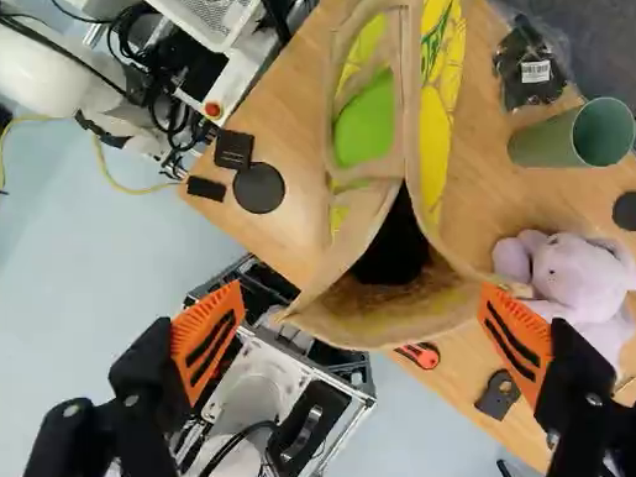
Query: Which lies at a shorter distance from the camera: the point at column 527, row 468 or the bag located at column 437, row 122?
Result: The bag located at column 437, row 122
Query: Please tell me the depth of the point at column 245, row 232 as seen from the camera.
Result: Approx. 574 millimetres
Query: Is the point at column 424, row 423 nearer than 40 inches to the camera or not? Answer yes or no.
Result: No
